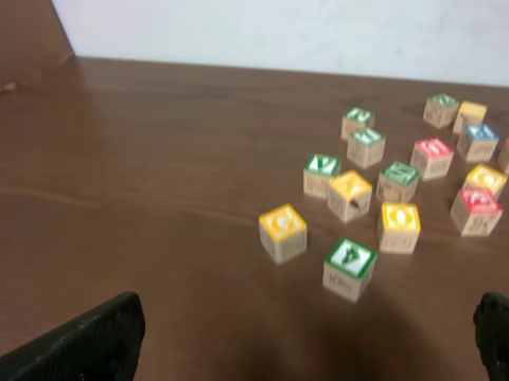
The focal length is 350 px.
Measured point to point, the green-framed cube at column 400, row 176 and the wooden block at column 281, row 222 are 12.3 cm apart.
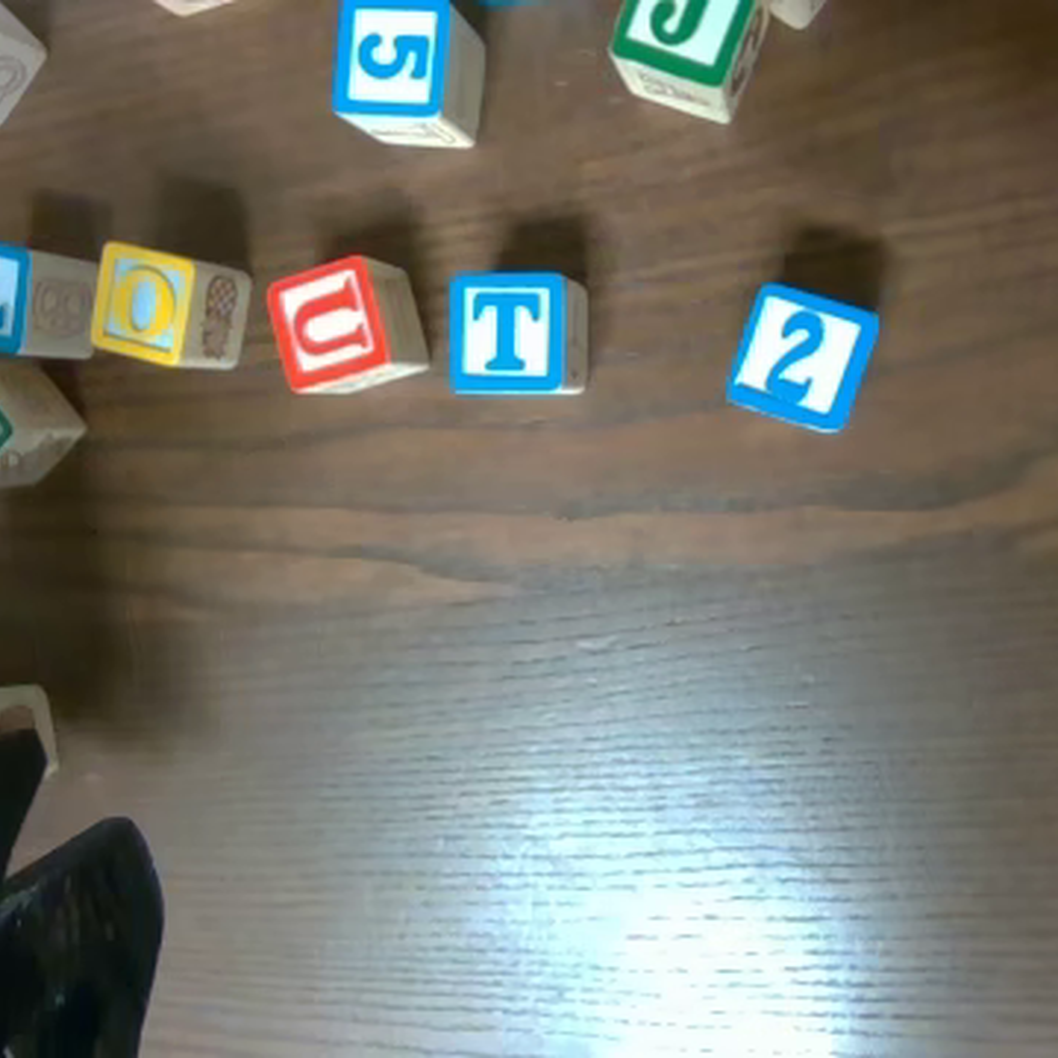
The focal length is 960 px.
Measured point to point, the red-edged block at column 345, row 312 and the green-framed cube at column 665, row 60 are 10.3 cm apart.
